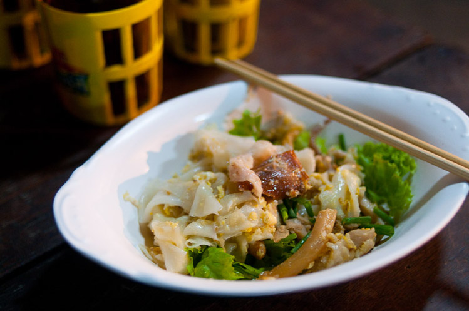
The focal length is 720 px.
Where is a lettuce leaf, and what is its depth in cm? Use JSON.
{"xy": [218, 265], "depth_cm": 37.1}
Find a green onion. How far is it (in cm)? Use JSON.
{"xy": [380, 228], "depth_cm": 38.8}
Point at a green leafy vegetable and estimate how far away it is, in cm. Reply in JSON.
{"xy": [387, 176], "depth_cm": 41.8}
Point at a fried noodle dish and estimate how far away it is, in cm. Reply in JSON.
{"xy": [273, 203], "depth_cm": 39.7}
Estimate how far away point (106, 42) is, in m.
0.461
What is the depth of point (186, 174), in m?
0.422
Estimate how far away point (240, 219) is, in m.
0.380
